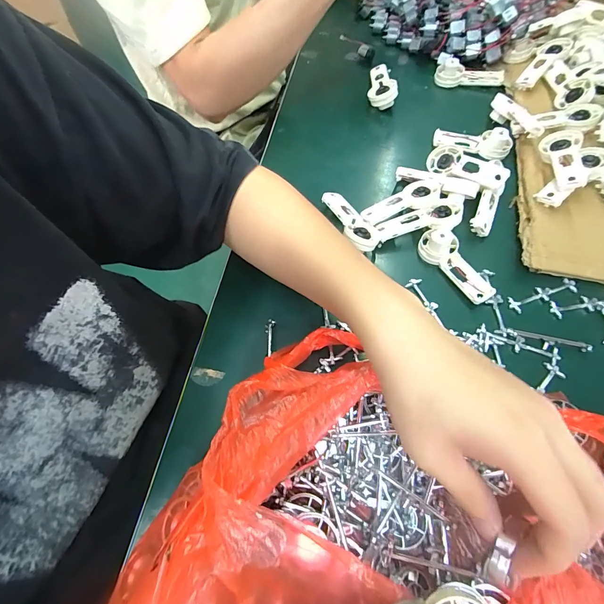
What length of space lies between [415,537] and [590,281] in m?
0.30

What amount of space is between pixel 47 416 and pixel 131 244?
15.3cm

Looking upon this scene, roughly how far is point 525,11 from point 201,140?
53.2 cm

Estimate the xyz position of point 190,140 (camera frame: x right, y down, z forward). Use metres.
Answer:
(-0.089, -0.129, 0.274)

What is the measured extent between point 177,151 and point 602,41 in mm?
608

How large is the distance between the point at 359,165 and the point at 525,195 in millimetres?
196

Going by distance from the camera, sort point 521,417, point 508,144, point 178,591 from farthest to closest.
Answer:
point 508,144 > point 178,591 > point 521,417

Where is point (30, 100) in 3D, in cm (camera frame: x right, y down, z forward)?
(-14.3, -10.6, 18.1)

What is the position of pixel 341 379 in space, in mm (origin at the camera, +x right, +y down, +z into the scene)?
(30, 61, 268)

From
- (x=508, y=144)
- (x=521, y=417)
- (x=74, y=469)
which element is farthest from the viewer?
(x=508, y=144)

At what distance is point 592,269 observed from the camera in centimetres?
34.5

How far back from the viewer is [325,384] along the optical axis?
0.874ft

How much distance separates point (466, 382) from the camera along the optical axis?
0.18 meters

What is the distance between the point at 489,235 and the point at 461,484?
0.949 feet

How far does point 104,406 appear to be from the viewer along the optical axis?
30.5cm

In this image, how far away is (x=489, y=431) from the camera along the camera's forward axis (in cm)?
16.5

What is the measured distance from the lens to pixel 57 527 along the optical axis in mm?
289

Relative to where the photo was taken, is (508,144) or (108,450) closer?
(108,450)

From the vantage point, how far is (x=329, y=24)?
60.3cm

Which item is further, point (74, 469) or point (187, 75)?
point (187, 75)

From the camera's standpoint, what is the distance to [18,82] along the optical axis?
176 mm

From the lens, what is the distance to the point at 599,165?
14.59 inches

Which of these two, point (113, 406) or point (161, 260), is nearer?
point (113, 406)
